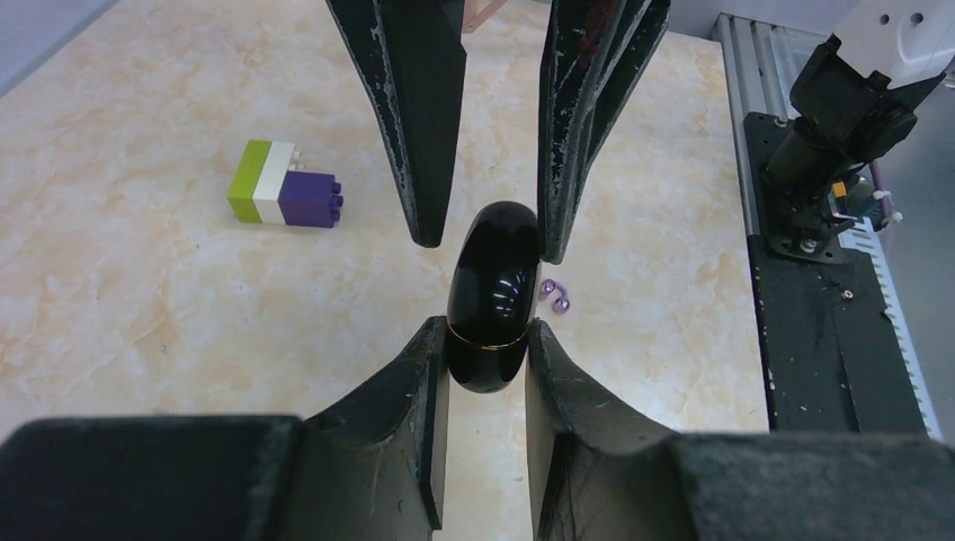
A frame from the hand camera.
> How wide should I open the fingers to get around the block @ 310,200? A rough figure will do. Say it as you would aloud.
two inches
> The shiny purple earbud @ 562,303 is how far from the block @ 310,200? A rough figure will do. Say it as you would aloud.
eight inches
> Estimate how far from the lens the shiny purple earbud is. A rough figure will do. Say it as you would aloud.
fifteen inches
